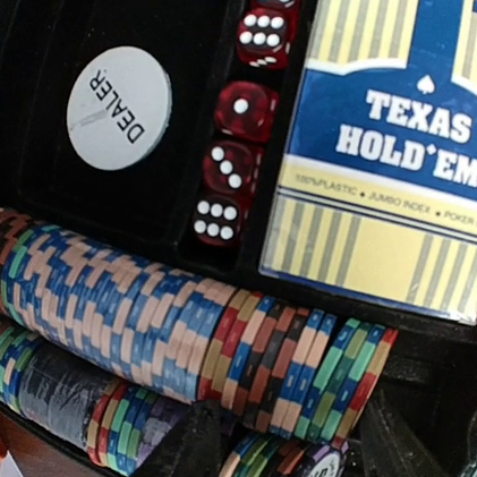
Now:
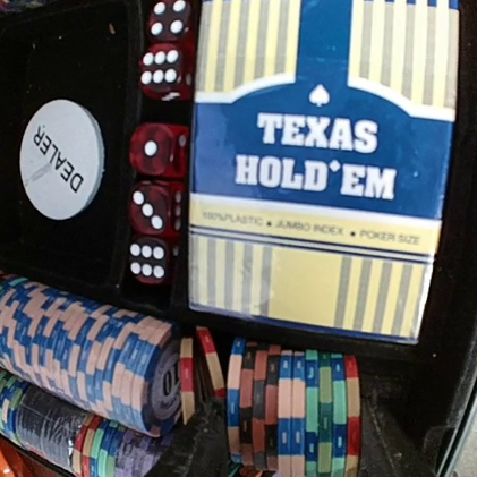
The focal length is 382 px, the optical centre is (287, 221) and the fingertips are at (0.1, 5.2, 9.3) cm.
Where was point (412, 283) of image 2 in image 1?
out of view
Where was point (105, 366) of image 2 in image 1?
[162, 324]
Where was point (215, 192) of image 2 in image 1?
[314, 156]
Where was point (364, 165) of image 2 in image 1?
[456, 153]
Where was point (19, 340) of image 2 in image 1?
[53, 289]
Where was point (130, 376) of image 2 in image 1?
[192, 337]
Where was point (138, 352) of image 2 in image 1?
[203, 312]
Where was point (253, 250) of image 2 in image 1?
[341, 219]
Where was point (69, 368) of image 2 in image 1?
[115, 324]
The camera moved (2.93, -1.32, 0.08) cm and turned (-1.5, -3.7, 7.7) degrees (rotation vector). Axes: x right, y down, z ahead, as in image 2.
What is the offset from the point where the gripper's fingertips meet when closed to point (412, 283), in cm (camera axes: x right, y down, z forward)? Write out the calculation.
Match in image 1: out of view, so can't triangulate
Depth by eye ≈ 9.1 cm
Right of the camera ≈ 3.1 cm
Down from the camera ≈ 1.6 cm
From the fingertips = (right, down, depth) - fingertips = (3.1, 1.6, 9.1) - (0.1, 5.2, 9.3) = (3.0, -3.6, -0.2) cm
Would the fingertips close on that exact spot? no
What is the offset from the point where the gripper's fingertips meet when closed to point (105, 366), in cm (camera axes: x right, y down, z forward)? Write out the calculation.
Match in image 1: (162, 324)
Lens distortion: too large to triangulate
Depth by eye ≈ 9.6 cm
Right of the camera ≈ -5.2 cm
Down from the camera ≈ 4.2 cm
From the fingertips = (right, down, depth) - fingertips = (-5.2, 4.2, 9.6) - (0.1, 5.2, 9.3) = (-5.3, -1.0, 0.3) cm
Would the fingertips close on that exact spot? no
